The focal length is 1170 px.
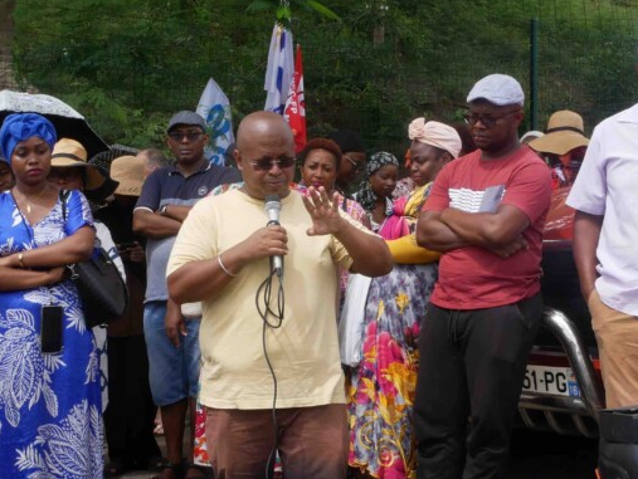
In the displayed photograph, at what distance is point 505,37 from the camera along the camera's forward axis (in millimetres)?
15253

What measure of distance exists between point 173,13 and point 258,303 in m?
9.57

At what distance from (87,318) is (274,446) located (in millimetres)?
1510

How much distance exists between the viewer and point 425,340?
5166 mm

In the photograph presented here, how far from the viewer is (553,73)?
12.3m

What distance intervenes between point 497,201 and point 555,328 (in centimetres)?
62

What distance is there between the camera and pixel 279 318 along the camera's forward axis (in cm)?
417

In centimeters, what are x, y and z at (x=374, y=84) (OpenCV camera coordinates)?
(61, -170, 1289)

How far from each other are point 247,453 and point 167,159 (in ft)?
14.1

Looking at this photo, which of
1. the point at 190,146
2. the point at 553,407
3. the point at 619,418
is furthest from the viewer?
the point at 190,146

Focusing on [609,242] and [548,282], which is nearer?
[609,242]

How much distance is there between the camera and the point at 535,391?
532cm

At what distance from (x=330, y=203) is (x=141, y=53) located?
767cm

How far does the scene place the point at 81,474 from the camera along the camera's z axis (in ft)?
17.5

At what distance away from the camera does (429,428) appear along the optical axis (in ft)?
16.8

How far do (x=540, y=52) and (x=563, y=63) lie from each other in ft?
1.95

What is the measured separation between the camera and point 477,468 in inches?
196

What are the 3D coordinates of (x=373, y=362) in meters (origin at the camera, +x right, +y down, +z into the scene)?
(0.27, 0.61, 5.83)

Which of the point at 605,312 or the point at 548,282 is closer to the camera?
the point at 605,312

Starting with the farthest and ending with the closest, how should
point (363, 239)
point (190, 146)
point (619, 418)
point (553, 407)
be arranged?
1. point (190, 146)
2. point (553, 407)
3. point (363, 239)
4. point (619, 418)

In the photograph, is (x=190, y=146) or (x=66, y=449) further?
(x=190, y=146)

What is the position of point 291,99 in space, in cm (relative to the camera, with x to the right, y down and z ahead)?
(-21, -106, 888)

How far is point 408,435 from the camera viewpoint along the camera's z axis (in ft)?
18.9
